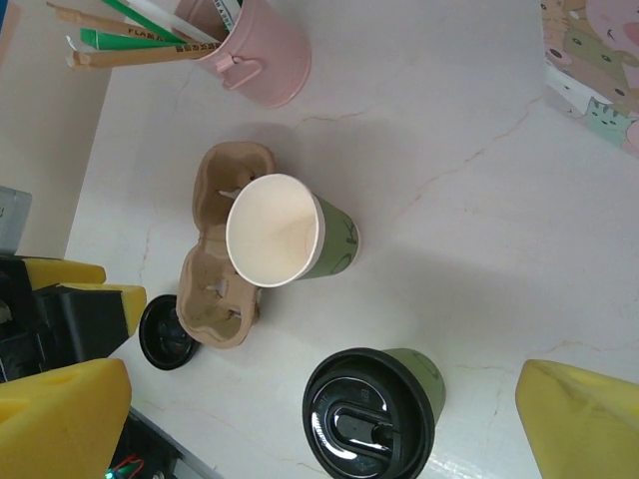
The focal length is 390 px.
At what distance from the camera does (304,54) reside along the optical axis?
16.67 inches

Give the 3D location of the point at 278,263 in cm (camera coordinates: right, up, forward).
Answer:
(-3.6, -2.2, 35.5)

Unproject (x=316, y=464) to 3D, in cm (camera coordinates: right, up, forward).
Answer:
(-0.2, -22.0, 38.0)

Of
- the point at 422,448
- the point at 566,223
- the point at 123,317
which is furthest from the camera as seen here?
the point at 566,223

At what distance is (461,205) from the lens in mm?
340

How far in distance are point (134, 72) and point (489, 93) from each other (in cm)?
52.4

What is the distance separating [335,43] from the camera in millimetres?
423

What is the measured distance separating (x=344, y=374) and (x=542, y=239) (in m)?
0.19

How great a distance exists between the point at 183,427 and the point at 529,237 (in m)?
0.43

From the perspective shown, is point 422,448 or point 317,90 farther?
point 317,90

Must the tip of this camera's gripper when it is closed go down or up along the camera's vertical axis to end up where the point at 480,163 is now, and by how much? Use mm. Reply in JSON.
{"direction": "up", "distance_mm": 99}

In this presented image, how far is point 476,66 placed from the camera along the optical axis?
1.135 feet

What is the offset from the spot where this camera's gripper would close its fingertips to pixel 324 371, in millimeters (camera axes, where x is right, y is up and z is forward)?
(4, -56, 171)

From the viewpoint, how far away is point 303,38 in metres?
0.43

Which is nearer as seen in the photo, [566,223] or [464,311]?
[566,223]

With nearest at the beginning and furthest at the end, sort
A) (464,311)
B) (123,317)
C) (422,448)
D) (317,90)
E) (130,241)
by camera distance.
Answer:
(422,448), (123,317), (464,311), (317,90), (130,241)

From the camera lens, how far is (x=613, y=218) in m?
0.28

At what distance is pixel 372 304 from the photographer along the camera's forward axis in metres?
0.37

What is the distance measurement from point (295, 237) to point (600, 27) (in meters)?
0.28

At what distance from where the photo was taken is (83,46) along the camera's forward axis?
307 millimetres

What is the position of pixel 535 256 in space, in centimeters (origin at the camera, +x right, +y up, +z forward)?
(17.2, -1.4, 30.7)

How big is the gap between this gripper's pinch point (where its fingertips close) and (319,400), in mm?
173

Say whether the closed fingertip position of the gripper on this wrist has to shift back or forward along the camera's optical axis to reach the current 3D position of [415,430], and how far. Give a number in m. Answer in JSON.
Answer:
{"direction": "forward", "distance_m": 0.133}

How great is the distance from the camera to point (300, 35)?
0.43 metres

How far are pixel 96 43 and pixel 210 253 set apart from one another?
21.9cm

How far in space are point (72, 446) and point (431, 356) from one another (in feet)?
1.01

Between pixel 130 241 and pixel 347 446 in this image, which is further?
pixel 130 241
